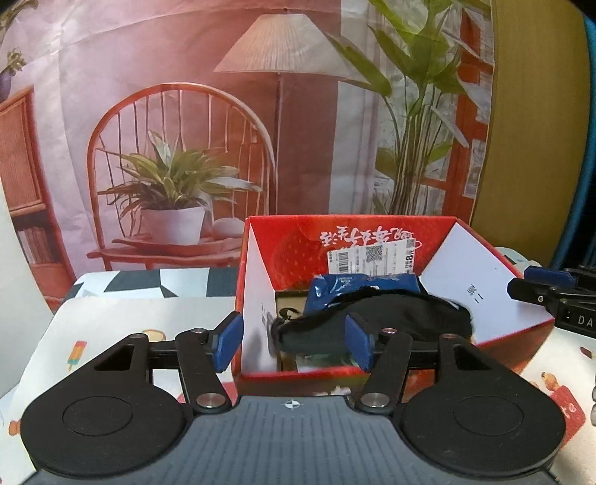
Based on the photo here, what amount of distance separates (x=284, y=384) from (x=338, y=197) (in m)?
0.453

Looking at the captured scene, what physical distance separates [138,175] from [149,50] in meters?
0.242

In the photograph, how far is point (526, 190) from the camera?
1.603 feet

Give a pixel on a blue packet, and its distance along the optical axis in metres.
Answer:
(335,291), 0.310 metres

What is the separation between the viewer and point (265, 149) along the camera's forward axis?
18.92 inches

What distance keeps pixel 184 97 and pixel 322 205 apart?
13.27 inches

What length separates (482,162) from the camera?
1.719 feet

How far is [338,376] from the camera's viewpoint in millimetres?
144

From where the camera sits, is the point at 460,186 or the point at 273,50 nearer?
the point at 273,50

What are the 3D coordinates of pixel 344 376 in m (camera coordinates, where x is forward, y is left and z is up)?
(0.144, -0.029, -0.070)

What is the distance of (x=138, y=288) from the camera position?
15.62 inches

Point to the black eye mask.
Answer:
[373,317]

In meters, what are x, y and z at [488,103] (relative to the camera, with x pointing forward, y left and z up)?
(0.448, -0.444, 0.335)

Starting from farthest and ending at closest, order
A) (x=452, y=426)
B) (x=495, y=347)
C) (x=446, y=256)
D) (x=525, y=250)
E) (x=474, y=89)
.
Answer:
(x=525, y=250) > (x=474, y=89) > (x=446, y=256) > (x=495, y=347) > (x=452, y=426)

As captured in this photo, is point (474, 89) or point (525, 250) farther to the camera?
point (525, 250)

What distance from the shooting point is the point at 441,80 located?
16.83 inches

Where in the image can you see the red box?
(410,373)

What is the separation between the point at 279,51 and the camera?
1.271 ft

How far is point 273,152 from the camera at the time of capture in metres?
0.485

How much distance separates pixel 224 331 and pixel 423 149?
555mm
